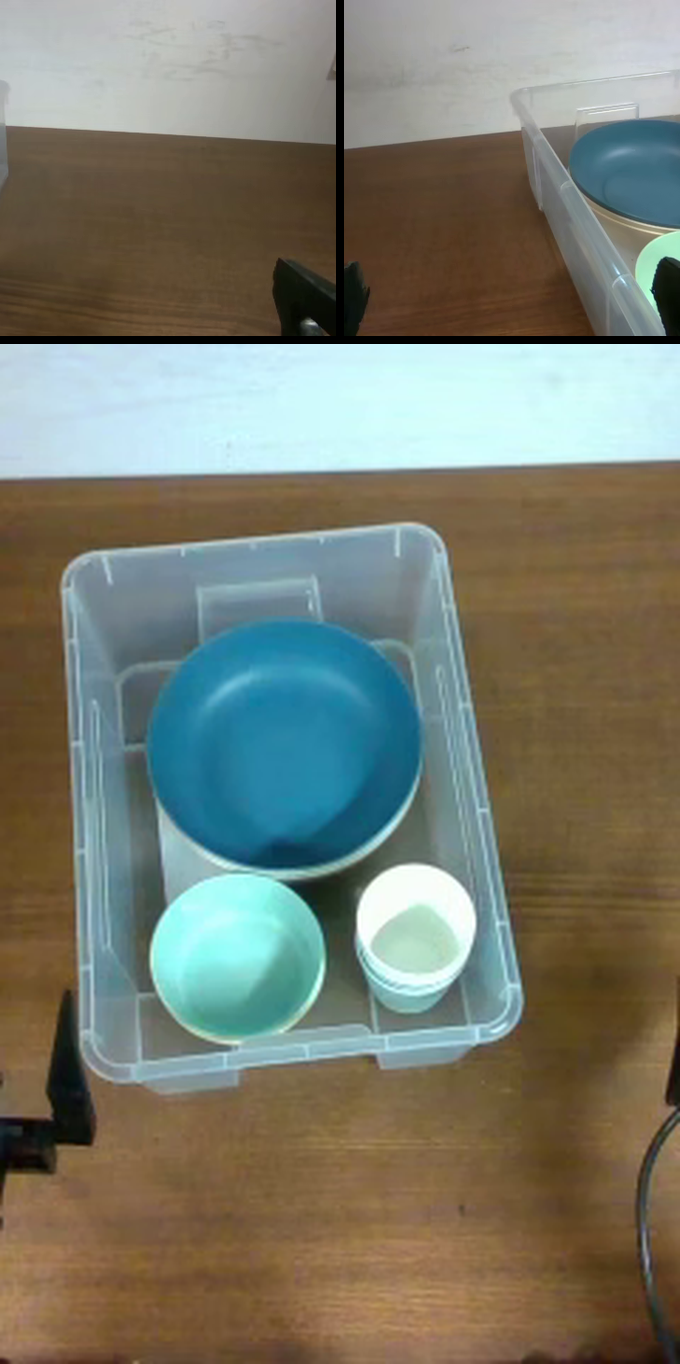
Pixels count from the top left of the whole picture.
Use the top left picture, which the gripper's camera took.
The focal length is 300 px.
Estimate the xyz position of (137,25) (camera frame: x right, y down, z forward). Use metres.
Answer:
(-0.054, -0.249, 0.527)

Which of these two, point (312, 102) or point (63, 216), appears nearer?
point (63, 216)

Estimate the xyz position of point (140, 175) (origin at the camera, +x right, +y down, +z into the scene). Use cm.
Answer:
(-4.4, 1.2, 47.5)

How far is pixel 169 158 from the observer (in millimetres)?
541

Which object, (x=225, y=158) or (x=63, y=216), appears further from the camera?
(x=225, y=158)

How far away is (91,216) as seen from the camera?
1.232 feet

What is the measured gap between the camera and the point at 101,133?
1.988ft

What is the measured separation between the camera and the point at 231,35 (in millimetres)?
546

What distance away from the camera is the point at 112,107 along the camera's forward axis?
0.594 meters

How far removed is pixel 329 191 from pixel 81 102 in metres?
0.450

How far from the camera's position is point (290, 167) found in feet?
1.826

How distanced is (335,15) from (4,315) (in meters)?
0.630

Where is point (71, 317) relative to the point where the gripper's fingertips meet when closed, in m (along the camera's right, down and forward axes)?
(-0.067, 0.097, 0.162)

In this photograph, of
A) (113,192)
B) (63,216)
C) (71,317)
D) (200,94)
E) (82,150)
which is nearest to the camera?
(71,317)

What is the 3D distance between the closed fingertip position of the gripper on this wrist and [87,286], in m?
0.216

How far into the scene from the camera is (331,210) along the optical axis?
0.455 meters

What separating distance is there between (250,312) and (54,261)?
0.195 metres

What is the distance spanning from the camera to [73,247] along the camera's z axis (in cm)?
32.6

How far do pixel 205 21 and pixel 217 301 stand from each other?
44.4 cm

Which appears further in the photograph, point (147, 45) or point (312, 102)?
point (312, 102)

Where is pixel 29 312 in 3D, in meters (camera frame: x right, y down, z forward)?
(-0.122, 0.129, 0.250)

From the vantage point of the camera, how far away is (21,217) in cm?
35.5

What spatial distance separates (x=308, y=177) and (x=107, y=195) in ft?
1.076

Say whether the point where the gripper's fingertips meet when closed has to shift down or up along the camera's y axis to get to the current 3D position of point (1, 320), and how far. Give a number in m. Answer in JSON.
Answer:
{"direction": "down", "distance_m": 0.098}

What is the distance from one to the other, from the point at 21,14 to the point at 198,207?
0.451 meters

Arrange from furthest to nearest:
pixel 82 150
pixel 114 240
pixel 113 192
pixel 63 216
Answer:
pixel 82 150
pixel 113 192
pixel 63 216
pixel 114 240

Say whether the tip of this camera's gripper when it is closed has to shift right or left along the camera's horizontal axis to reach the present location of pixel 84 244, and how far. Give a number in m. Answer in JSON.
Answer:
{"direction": "left", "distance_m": 0.078}
